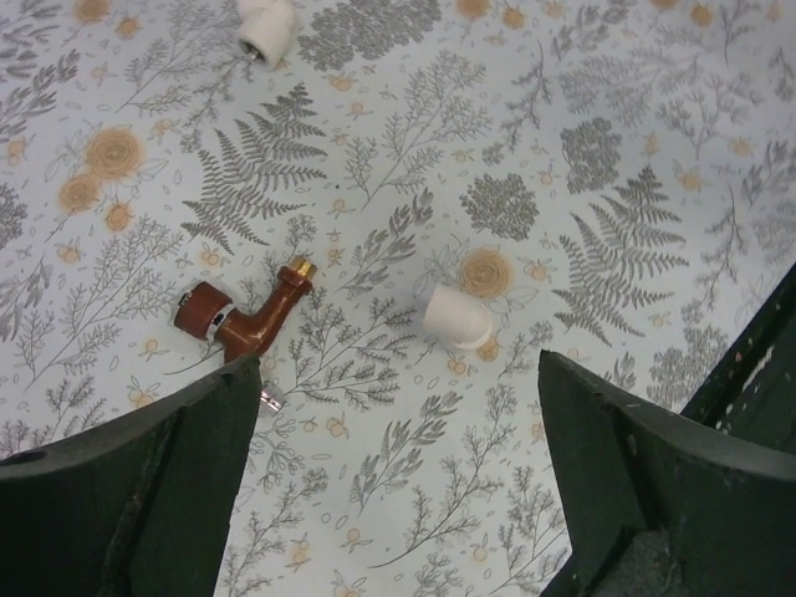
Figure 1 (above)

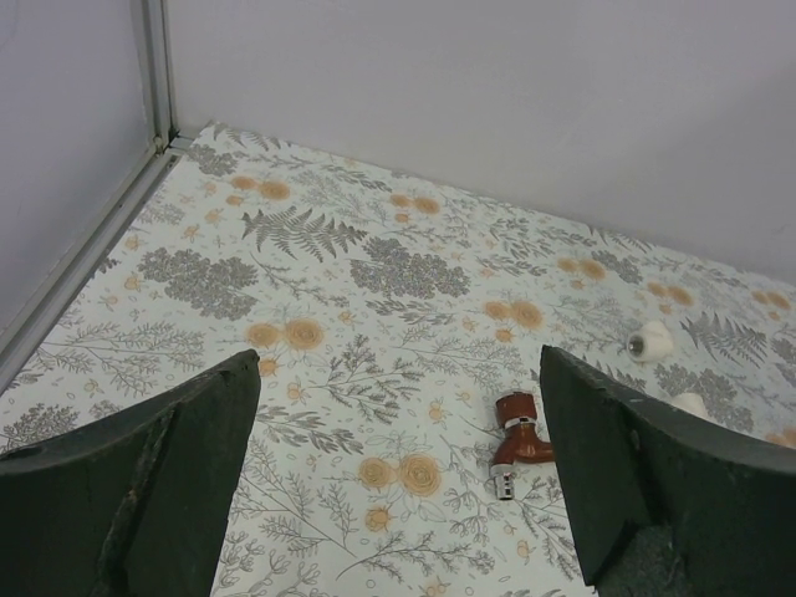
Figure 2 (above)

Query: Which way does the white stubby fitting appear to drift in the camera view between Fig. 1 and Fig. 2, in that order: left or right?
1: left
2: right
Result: 2
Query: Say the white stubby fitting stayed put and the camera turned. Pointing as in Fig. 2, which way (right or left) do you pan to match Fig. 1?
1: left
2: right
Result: 2
